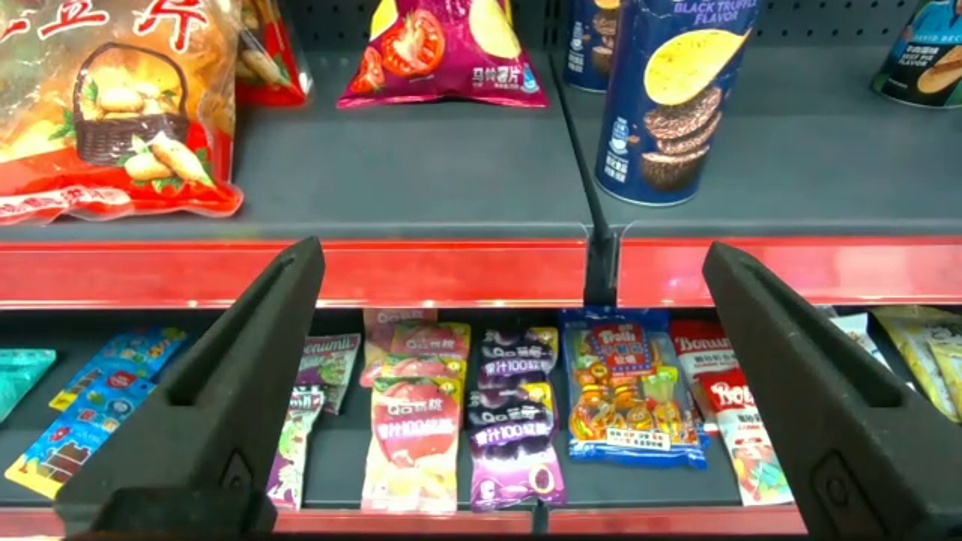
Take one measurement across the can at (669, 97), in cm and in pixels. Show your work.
Actual span ≈ 5.9 cm
Opposite edges: (609, 87), (721, 106)
Apparent span = √((721 - 609)² + (106 - 87)²) = 114 px
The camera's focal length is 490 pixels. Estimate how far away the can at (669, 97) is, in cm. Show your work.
Depth = focal length × actual span / apparent span = 490 × 5.9 / 114 = 25.4 cm
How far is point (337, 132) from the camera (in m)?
0.371
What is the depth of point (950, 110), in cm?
37.6
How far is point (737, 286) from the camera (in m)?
0.106
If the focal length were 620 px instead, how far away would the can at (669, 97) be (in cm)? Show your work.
Depth = focal length × actual span / apparent span = 620 × 5.9 / 114 = 32.1 cm
